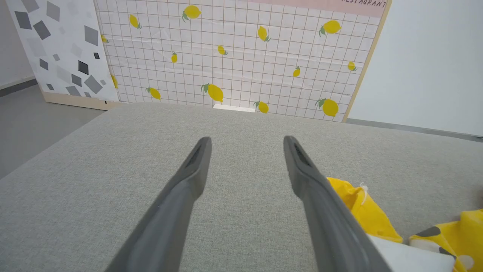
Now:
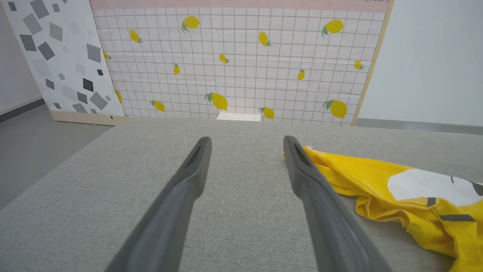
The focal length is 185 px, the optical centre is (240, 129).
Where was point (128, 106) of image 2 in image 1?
[123, 91]
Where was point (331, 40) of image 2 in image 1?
[328, 41]
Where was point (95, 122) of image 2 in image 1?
[88, 106]
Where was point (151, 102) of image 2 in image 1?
[147, 89]
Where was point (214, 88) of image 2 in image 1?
[211, 79]
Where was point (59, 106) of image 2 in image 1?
[52, 88]
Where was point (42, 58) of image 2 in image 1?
[37, 37]
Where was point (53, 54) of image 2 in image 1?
[48, 34]
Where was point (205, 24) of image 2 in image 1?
[206, 15]
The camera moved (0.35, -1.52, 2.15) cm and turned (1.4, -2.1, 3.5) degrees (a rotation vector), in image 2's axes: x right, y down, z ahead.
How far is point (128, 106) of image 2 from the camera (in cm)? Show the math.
In image 1: (123, 91)
Lens distortion: small
Corrected for the turn = (123, 91) rotated by (-1.4, 2.1, -3.5) degrees = (131, 103)
Disparity in x = 131 - 128 = 3 px, too small to triangulate
Depth by eye ≈ 102.5 cm
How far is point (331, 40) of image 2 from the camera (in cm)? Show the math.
In image 1: (328, 41)
Lens distortion: small
Corrected for the turn = (328, 41) rotated by (-1.4, 2.1, -3.5) degrees = (330, 40)
Disparity in x = 330 - 331 = -1 px, too small to triangulate
Depth by eye ≈ 74.7 cm
